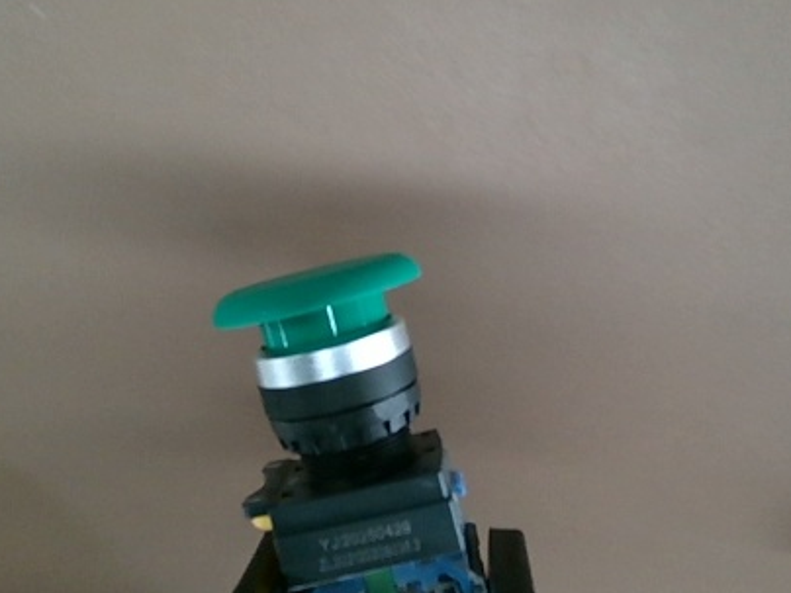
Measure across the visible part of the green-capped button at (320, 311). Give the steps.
True size ≈ 1.4 cm
Edges: (310, 271), (329, 345)
Apparent size = √((329 − 310)² + (345 − 271)²) = 76 px
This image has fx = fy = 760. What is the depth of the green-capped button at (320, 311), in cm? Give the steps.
Distance = focal length × true size / apparent size = 760 × 1.4 / 76 = 14.0 cm
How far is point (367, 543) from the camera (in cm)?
13.7
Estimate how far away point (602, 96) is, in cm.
30.7
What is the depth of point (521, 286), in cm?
32.2
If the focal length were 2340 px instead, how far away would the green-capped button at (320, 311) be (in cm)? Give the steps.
Distance = focal length × true size / apparent size = 2340 × 1.4 / 76 = 43.1 cm
